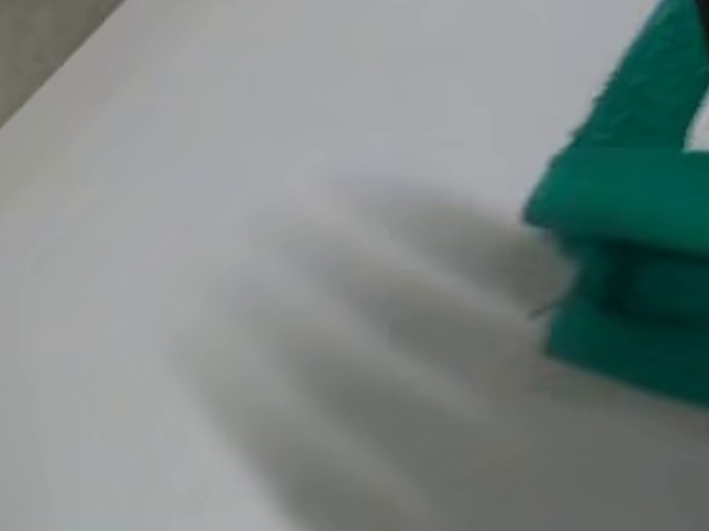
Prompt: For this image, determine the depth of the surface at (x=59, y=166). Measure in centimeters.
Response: 52.9 centimeters

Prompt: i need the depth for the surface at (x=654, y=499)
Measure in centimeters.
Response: 19.3 centimeters

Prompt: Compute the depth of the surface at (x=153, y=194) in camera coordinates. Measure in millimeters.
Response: 416 millimeters

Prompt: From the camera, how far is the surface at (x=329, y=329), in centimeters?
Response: 28.1 centimeters

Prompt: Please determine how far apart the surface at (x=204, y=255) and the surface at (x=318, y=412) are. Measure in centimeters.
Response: 11.0 centimeters

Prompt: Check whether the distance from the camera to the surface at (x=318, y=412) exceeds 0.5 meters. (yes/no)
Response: no

